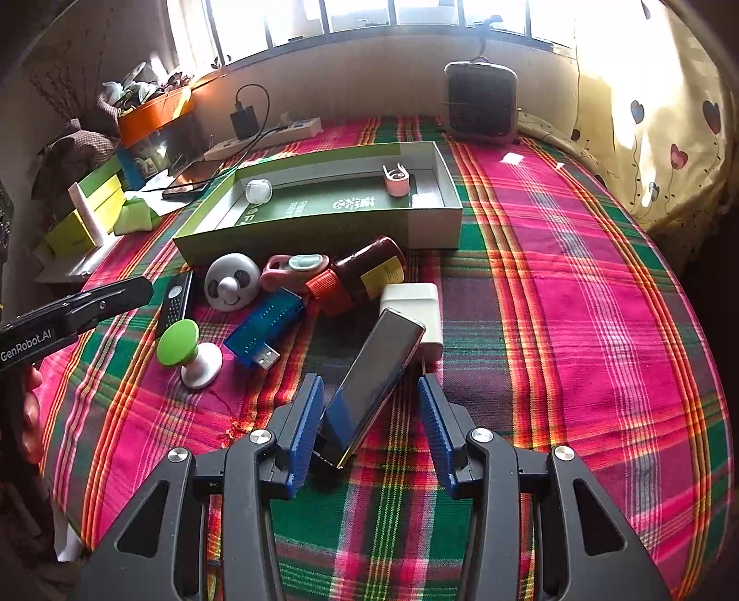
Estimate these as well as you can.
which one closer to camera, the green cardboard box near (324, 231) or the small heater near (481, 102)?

the green cardboard box

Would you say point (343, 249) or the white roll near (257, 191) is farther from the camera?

The white roll near (257, 191) is farther.

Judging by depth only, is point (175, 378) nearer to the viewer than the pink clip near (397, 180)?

yes

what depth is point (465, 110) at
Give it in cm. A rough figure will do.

Looks like 33 centimeters.

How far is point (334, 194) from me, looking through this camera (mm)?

Looks like 275 millimeters.

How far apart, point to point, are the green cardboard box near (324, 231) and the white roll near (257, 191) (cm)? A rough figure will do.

Estimated: 14 centimeters.

